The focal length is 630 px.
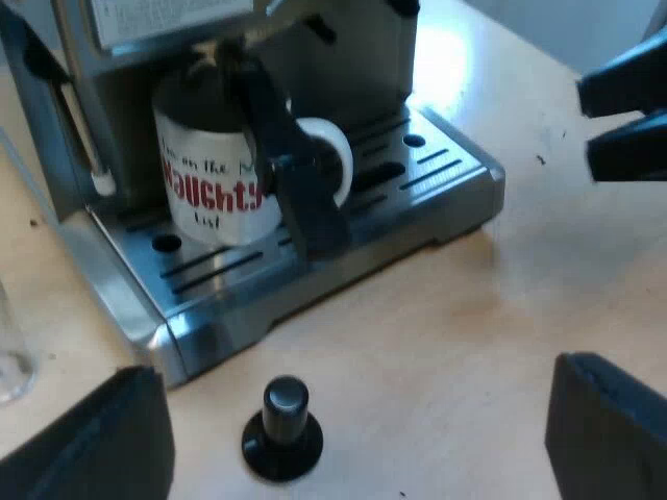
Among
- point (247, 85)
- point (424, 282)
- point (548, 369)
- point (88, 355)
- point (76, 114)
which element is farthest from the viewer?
point (424, 282)

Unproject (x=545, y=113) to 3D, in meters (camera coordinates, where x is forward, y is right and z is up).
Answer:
(0.670, 0.214, 0.161)

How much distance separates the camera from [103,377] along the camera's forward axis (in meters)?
0.413

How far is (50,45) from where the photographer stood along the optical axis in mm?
256

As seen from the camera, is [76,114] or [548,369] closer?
[76,114]

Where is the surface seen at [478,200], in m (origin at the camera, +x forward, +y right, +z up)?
(0.510, 0.110, 0.053)

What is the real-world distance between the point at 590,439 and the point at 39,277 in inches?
17.39

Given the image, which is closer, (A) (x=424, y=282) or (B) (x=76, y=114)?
(B) (x=76, y=114)

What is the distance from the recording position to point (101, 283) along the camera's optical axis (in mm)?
403

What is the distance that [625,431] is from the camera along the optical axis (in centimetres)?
9.2

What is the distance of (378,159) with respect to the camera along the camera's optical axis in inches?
19.79

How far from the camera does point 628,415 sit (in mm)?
91

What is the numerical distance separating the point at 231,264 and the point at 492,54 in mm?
474

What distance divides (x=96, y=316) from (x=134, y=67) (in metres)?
0.174

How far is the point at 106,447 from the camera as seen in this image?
0.302ft

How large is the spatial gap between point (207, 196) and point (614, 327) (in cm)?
31.9

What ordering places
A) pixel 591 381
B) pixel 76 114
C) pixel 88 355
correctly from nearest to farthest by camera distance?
pixel 591 381 → pixel 76 114 → pixel 88 355

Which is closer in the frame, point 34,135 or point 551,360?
point 34,135

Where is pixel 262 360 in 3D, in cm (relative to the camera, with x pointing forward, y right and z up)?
(43.3, -5.5, -6.5)

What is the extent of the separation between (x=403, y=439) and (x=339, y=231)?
0.200 metres

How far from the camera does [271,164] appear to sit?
0.900ft

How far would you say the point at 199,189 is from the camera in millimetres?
385

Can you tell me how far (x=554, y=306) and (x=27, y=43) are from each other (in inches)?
15.60
